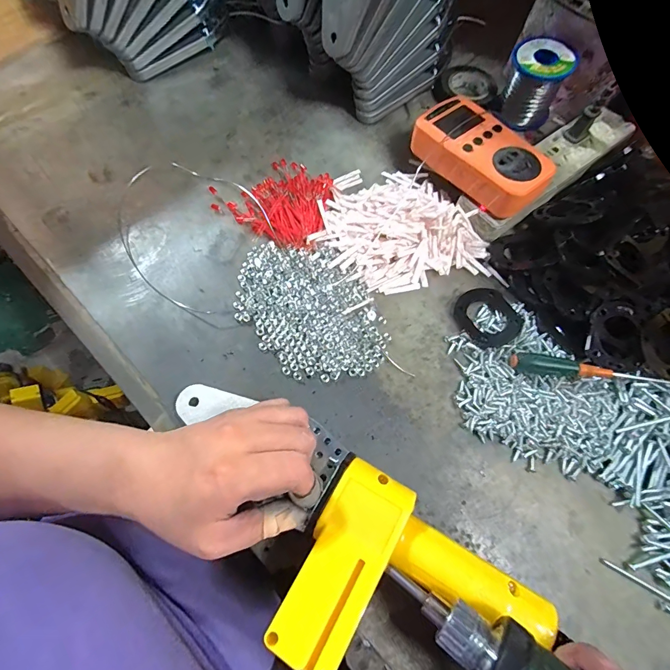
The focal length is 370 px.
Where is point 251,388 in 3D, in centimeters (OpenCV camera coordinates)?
(-7.0, 4.4, 31.2)

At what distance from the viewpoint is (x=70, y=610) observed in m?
0.18

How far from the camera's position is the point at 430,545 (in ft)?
0.76

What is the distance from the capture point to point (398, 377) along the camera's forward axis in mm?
320

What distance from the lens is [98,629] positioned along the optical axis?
0.600 ft

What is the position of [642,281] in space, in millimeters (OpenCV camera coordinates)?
(268, -47, 325)

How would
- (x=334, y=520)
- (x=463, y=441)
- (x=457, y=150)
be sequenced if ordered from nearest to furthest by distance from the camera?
(x=334, y=520) → (x=463, y=441) → (x=457, y=150)

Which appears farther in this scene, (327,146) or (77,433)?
(327,146)

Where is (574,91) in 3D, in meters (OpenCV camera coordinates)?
(0.271, -0.276, 0.422)

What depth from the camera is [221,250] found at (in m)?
0.36

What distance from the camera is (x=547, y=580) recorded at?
26.7 centimetres

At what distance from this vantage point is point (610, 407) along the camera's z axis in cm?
30.5

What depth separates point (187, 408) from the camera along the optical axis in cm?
29.2

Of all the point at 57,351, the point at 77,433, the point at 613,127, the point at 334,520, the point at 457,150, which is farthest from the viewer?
the point at 57,351

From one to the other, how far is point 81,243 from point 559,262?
1.464 feet

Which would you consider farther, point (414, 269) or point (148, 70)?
point (148, 70)

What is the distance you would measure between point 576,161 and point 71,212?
510 mm

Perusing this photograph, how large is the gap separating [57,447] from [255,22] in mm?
512

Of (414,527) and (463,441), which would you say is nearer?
(414,527)

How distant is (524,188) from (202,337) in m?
0.30

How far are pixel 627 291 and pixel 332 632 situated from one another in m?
0.34

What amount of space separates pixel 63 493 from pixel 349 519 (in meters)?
0.18

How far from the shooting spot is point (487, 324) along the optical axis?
1.109ft
